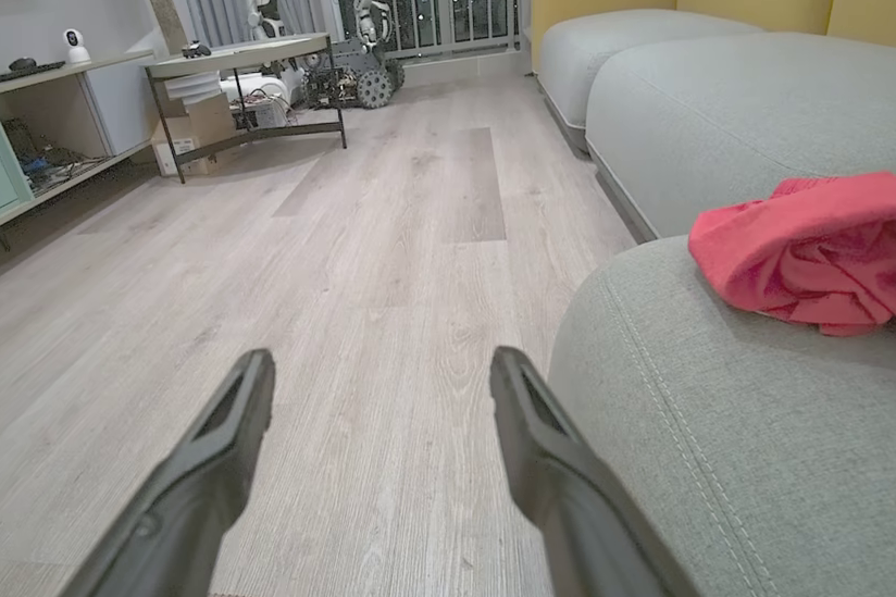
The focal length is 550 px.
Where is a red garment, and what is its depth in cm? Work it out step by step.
Position in the image: (863, 249)
Opposite edges: (847, 334), (883, 172)
Apparent size = sqrt((883 - 847)**2 + (334 - 172)**2) = 166 px
True size ~ 9.9 cm
Depth = focal length * true size / apparent size = 550 * 9.9 / 166 = 32.8 cm
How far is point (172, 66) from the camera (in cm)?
216.6
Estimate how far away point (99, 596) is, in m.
0.068
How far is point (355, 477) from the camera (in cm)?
78.5
